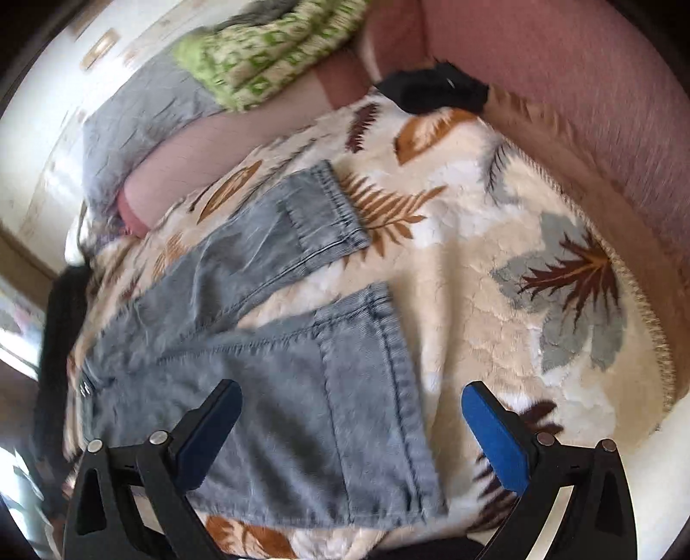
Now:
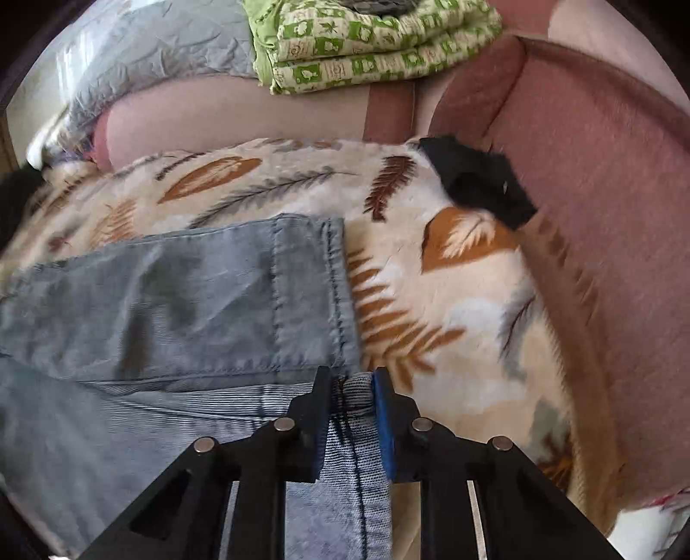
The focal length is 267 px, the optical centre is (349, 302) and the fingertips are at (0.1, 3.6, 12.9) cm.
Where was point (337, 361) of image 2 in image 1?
[346, 237]
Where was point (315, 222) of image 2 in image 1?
[306, 170]
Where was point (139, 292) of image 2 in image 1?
[201, 268]
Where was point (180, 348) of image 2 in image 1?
[239, 283]
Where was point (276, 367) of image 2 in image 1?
[305, 259]
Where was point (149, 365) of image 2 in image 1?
[221, 307]
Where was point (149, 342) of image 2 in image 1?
[217, 293]
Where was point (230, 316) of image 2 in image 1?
[267, 248]
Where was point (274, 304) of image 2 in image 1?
[295, 227]
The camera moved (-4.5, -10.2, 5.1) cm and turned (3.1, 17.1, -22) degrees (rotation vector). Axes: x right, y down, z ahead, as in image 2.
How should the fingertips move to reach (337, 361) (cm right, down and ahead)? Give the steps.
In image 1: (346, 237)
Lens distortion: small
Corrected for the turn = (346, 237) rotated by (-3.1, -17.1, 22) degrees = (289, 238)
Parallax in y = 238 - 361 = -123 px
Pixels from centre = 238 - 302 = -64 px
Depth = (focal length × move down - pixels from centre × move ahead) / parallax = (267 × (-10.2) - (-64) × 5.1) / (-123) = (-2723.4 - (-326.4)) / (-123) = -2397 / (-123) = 19.5 cm
Right of the camera = (x - centre x) × depth / focal length = (337 - 349) × 19.5 / 267 = -0.9 cm
Down from the camera = (y - centre y) × depth / focal length = (361 - 302) × 19.5 / 267 = 4.3 cm
Offset = (right, down, depth) - fingertips = (-0.9, 4.3, 19.5) - (0.1, 3.6, 12.9) = (-1.0, 0.7, 6.6) cm
Would closing now pinch that exact spot? no
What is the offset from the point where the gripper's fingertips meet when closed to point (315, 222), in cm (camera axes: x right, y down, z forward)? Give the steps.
In image 1: (306, 170)
Lens distortion: too large to triangulate
Depth by eye ≈ 25.7 cm
Right of the camera ≈ -3.4 cm
Down from the camera ≈ -8.0 cm
Offset = (right, down, depth) - fingertips = (-3.4, -8.0, 25.7) - (0.1, 3.6, 12.9) = (-3.5, -11.6, 12.8) cm
Would closing now pinch that exact spot? no
